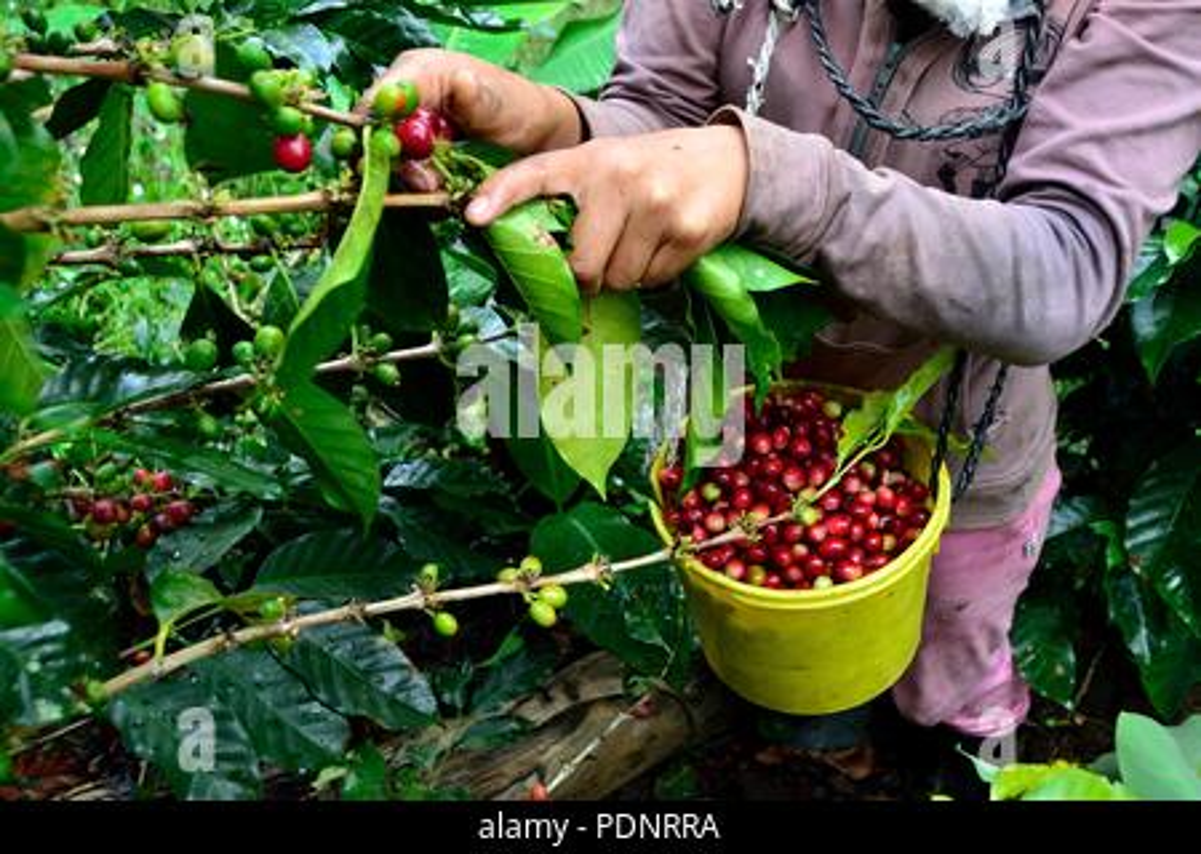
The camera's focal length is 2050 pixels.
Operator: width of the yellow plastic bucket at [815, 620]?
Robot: Probably around 27 cm.
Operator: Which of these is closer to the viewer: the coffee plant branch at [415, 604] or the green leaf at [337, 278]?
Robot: Closer: the green leaf
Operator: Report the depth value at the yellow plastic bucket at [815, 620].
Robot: That's 171 cm.
